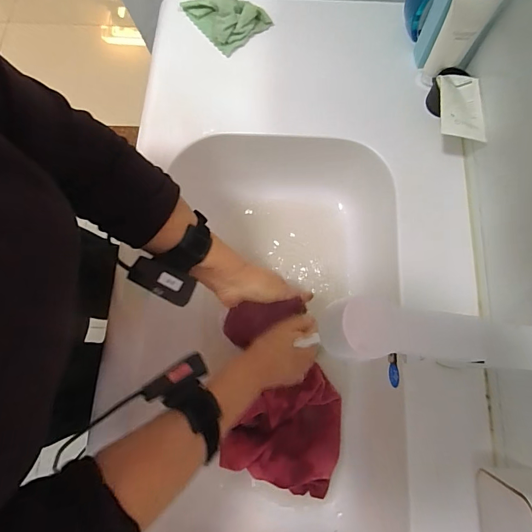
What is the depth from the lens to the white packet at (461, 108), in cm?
48.5
